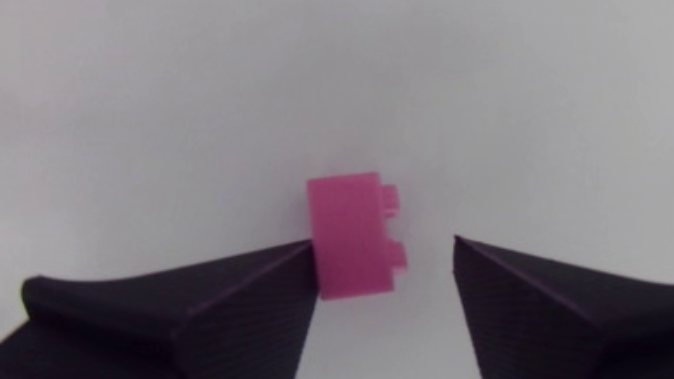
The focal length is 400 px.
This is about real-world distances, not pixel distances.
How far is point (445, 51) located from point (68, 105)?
15.4 cm

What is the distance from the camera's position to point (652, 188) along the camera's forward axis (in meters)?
0.130

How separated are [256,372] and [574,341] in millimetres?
65

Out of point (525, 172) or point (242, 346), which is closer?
point (242, 346)

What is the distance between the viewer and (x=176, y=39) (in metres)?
0.136

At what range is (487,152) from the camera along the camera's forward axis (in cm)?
13.2

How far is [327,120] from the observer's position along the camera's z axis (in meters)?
0.133

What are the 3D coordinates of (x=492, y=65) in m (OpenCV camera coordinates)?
(0.058, -0.046, 0.134)

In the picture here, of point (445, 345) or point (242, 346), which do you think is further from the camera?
point (445, 345)

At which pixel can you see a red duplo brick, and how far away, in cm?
(353, 237), 11.5 cm

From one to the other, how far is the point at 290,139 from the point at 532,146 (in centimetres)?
8.7

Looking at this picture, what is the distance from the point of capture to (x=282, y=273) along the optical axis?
94mm

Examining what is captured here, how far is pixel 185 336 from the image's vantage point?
2.10 inches

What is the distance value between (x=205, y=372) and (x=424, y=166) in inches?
3.83

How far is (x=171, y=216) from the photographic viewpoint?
0.131 meters

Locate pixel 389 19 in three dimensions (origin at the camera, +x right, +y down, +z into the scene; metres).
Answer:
(0.019, -0.063, 0.136)

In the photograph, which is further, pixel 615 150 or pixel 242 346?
pixel 615 150

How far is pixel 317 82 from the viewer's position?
134 mm
